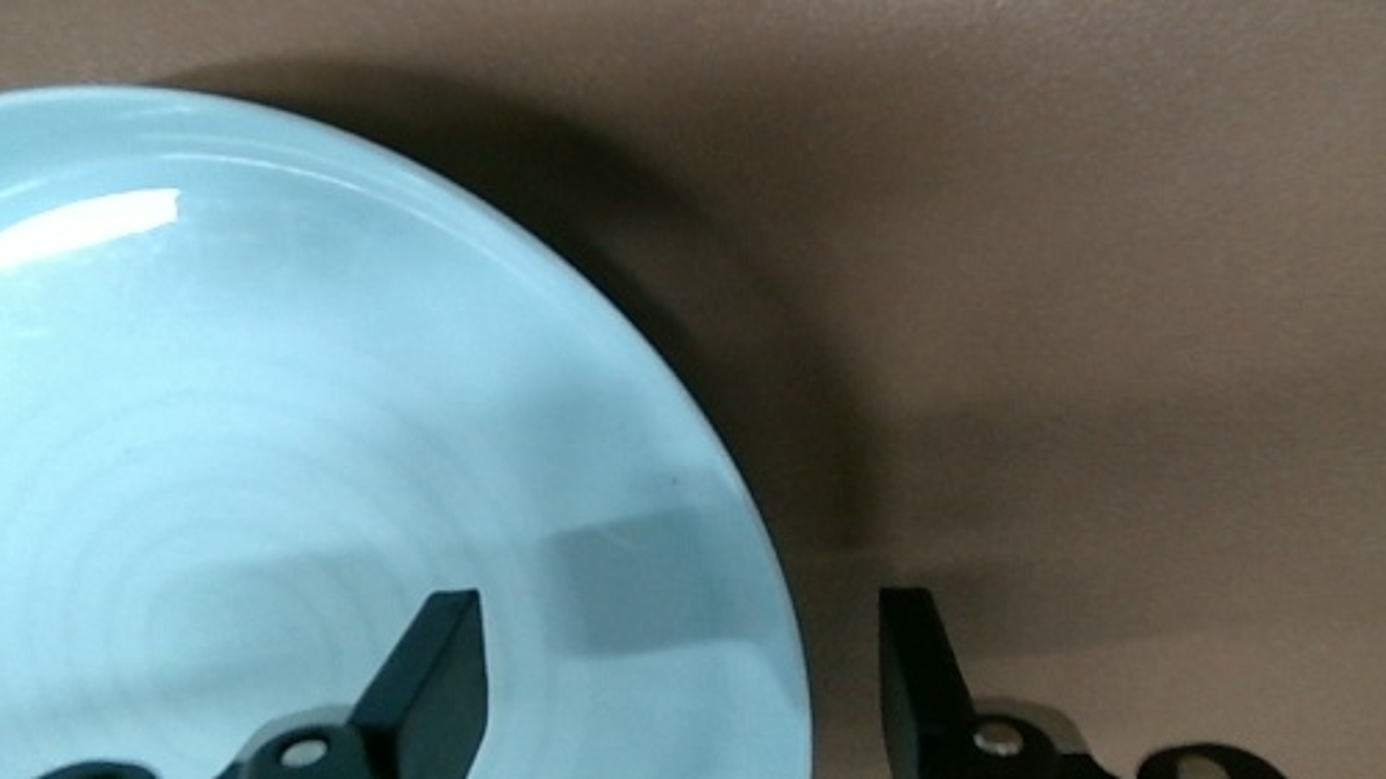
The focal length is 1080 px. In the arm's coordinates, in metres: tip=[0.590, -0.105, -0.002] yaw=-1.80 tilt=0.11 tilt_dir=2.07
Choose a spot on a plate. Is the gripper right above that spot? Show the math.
Plate: at (217, 383)
Spot straight below the gripper: (679, 638)
Error right in the picture: about -0.071 m
Error up in the picture: about 0.039 m
Picture right, in the arm's axes = (cos(yaw), sin(yaw)) = (cos(-1.80), sin(-1.80)) = (-0.227, -0.974)
Picture up, in the arm's axes = (-sin(yaw), cos(yaw)) = (0.974, -0.227)
Move = error right * picture right + error up * picture up = -0.071 * (-0.227, -0.974) + 0.039 * (0.974, -0.227) = (0.054, 0.060) m
Target = tip + move = (0.590, -0.105) + (0.054, 0.060) = (0.644, -0.045) m
Length of the move = sqrt(0.054^2 + 0.060^2) = 0.081 m
Lined up (within 0.02 m)? 0.081 >= 0.02, so no
